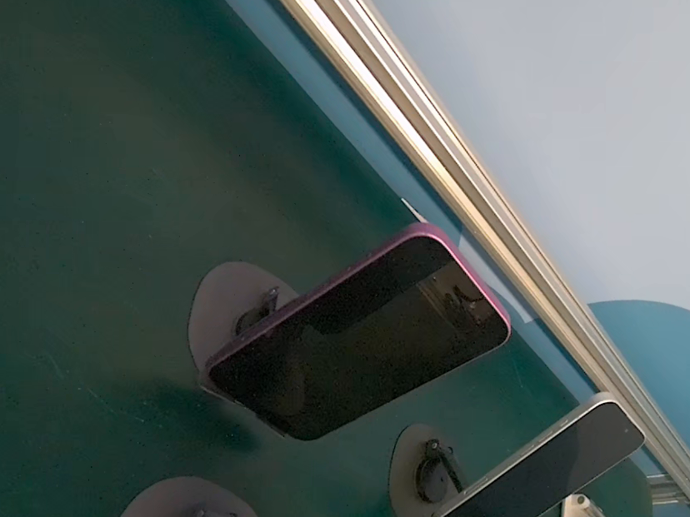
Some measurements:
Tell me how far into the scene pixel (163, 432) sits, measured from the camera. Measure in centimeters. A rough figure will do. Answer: 30 cm.
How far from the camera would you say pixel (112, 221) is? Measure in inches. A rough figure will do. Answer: 13 in.
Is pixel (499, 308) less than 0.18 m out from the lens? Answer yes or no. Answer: No.
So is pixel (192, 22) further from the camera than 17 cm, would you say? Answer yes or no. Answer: Yes.
